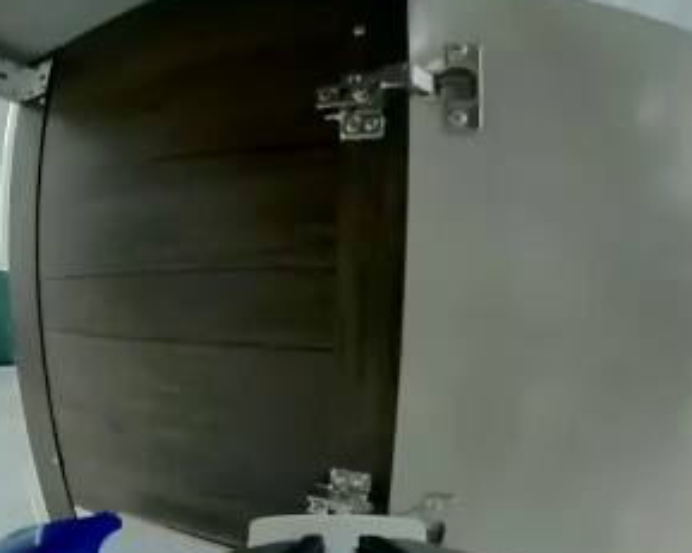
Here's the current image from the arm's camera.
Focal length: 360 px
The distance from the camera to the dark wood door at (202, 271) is 27.7 centimetres.
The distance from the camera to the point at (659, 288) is 18.7 centimetres.
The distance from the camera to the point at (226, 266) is 27.2 centimetres.
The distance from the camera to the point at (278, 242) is 26.2 centimetres.
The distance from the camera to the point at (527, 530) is 19.0 centimetres.
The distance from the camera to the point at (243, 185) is 27.2 centimetres.
